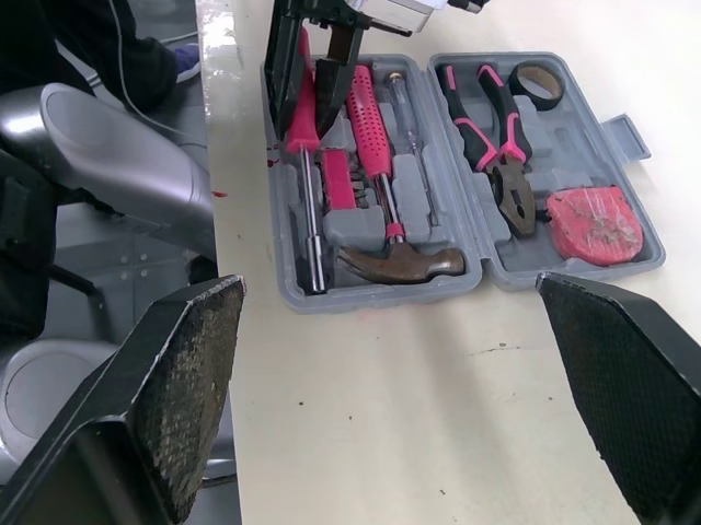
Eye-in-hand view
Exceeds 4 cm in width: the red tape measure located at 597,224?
yes
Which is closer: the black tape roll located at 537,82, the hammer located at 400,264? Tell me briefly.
Going with the hammer.
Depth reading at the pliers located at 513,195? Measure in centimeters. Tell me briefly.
27.9 cm, roughly.
